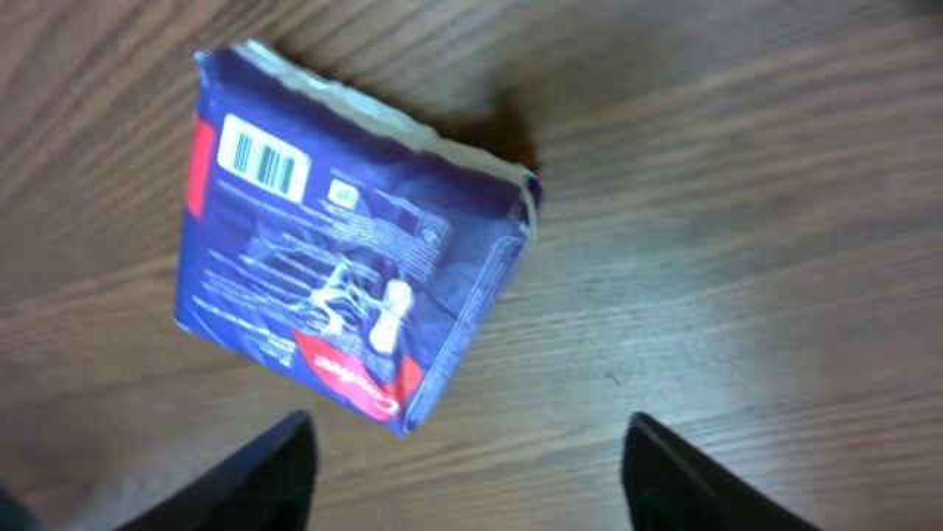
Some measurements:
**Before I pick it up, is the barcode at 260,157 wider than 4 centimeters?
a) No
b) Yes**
a)

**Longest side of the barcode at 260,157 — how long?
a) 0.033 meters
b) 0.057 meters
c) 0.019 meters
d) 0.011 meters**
a)

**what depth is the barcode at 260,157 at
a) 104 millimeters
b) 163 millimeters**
b)

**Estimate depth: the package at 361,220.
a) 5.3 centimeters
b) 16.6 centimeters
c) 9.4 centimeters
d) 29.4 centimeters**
b)

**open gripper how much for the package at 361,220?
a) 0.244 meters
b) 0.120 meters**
b)

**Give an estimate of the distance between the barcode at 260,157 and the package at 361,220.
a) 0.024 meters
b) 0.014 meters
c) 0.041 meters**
c)

